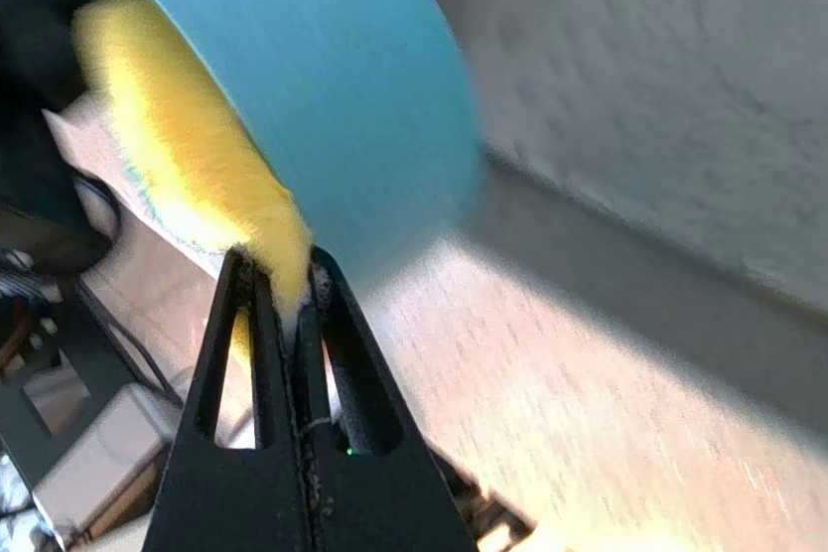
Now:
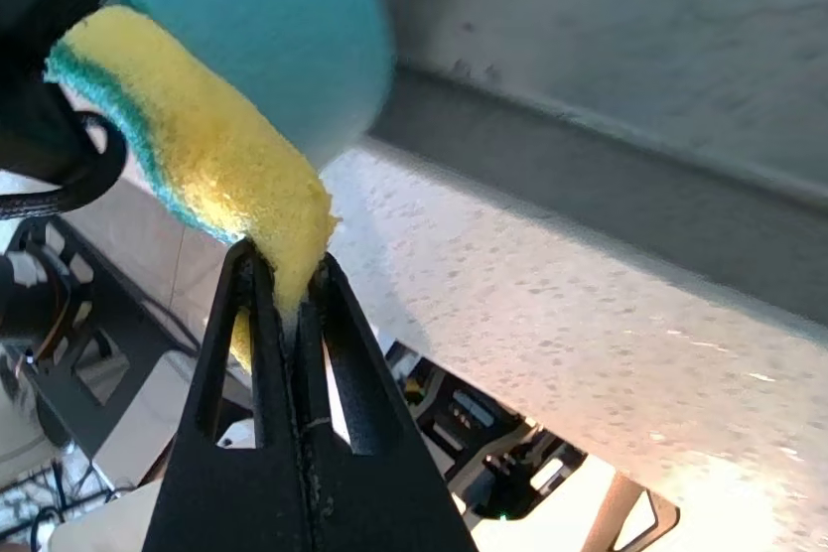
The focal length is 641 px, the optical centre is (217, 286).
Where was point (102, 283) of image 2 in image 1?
[69, 304]
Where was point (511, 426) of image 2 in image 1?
[462, 489]
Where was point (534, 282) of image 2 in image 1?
[544, 365]
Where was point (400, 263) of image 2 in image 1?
[401, 327]
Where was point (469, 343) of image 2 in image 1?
[463, 420]
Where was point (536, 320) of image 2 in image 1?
[544, 408]
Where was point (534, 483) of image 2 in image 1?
[478, 548]
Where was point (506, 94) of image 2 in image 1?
[514, 160]
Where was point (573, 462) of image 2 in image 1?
[519, 533]
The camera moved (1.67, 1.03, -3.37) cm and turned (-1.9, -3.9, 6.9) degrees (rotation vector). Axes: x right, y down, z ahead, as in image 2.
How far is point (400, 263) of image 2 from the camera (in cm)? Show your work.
Same point in image 1: (401, 327)
Lens distortion: small
With the camera's turn undone = (401, 327) rotated by (1.9, 3.9, -6.9) degrees = (451, 281)
Disparity in x = 451 - 400 = 51 px
Pixels from centre = 451 - 217 = 234 px
Depth = (focal length * move right - pixels from centre * move ahead) / disparity = (641 * 1.67 - 234 * (-3.37)) / 51 = (1070.47 - (-788.58)) / 51 = 1859.05 / 51 = 36.5 cm
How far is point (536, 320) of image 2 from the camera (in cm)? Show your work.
Same point in image 1: (544, 408)
Lens distortion: small
With the camera's turn undone = (544, 408) rotated by (1.9, 3.9, -6.9) degrees = (611, 346)
Disparity in x = 611 - 536 = 75 px
Pixels from centre = 611 - 217 = 394 px
Depth = (focal length * move right - pixels from centre * move ahead) / disparity = (641 * 1.67 - 394 * (-3.37)) / 75 = (1070.47 - (-1327.78)) / 75 = 2398.25 / 75 = 32.0 cm
